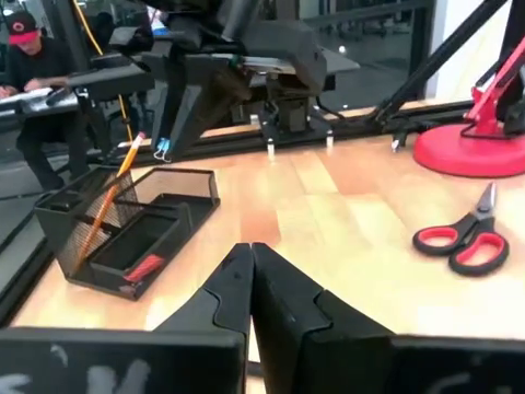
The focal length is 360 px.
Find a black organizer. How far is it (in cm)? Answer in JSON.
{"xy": [128, 269], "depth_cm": 35.2}
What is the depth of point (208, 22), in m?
0.26
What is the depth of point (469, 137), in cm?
50.5
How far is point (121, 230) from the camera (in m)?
0.43
